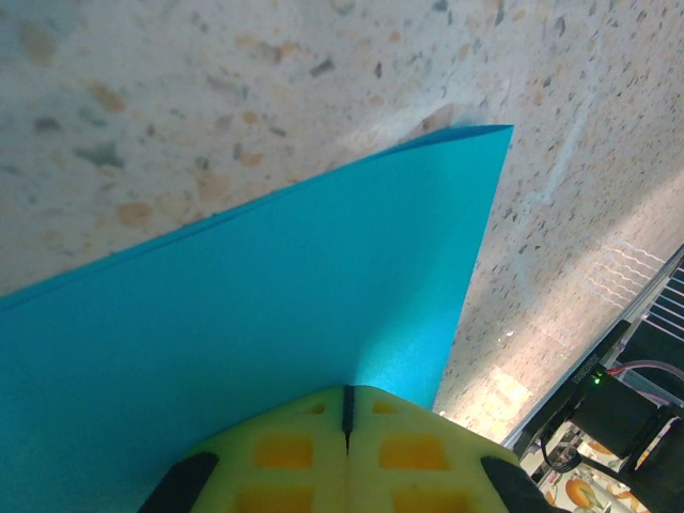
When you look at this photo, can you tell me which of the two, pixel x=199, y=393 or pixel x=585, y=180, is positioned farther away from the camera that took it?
pixel x=585, y=180

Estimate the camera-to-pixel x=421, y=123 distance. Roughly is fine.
65 mm

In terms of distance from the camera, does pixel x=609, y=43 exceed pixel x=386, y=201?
yep

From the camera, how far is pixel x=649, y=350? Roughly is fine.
653 mm

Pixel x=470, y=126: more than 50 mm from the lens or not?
yep

